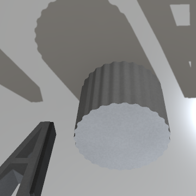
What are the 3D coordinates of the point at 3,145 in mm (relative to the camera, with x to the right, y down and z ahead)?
(-50, 25, 159)

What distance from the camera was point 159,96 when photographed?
113 mm

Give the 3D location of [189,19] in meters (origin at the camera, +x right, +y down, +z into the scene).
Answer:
(0.035, -0.030, 0.108)

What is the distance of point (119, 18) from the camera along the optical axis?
0.110 meters

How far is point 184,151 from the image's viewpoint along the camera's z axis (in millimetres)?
154

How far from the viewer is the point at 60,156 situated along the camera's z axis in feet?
0.530

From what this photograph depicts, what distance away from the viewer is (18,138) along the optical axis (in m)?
0.154

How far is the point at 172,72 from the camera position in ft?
0.404

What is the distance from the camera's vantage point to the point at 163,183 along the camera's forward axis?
173 millimetres

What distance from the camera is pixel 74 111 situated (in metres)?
0.141

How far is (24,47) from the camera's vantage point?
0.395ft
